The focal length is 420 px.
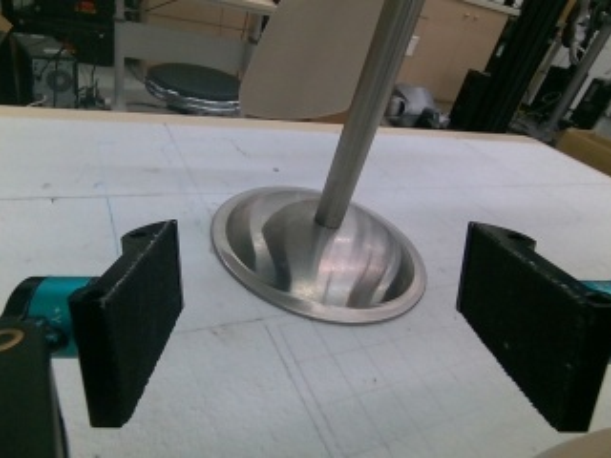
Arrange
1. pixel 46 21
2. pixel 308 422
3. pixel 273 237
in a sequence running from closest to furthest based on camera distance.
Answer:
pixel 308 422 < pixel 273 237 < pixel 46 21

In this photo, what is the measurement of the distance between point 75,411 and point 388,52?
0.22m

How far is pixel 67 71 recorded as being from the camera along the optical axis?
1438 mm

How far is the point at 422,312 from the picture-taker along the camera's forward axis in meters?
0.26

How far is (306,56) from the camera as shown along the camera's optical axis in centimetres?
23.1

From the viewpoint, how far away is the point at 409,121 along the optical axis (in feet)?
8.32

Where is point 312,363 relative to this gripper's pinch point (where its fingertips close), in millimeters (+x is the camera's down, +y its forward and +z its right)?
(58, 89, 0)

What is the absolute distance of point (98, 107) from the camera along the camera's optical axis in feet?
6.01

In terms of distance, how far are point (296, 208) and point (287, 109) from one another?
0.257 ft

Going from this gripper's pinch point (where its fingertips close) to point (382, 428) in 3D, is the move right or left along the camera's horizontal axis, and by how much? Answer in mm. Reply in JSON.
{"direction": "right", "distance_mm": 31}

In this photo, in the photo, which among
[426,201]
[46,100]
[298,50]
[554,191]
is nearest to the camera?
[298,50]

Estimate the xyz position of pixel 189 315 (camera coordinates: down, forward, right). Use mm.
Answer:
(44, 207, -59)

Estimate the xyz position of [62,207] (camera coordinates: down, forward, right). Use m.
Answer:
(-0.014, 0.252, -0.154)

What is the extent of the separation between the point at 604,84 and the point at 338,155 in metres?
4.50

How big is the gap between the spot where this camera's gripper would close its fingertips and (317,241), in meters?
0.16

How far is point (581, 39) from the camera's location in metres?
3.25

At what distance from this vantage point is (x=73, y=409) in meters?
0.15

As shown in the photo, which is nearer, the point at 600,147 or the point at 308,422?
the point at 308,422

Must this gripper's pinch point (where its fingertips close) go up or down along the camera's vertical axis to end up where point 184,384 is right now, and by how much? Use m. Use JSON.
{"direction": "down", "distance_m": 0.060}

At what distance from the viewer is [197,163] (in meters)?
0.34

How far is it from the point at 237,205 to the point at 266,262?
0.07 meters

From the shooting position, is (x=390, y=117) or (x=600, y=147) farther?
(x=390, y=117)

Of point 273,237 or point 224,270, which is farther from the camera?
point 273,237

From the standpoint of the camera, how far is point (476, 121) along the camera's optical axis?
8.839ft

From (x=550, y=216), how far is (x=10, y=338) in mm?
481

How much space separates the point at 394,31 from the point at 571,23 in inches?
150.84

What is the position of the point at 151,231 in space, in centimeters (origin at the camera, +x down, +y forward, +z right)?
(0.1, 8.5, -3.2)
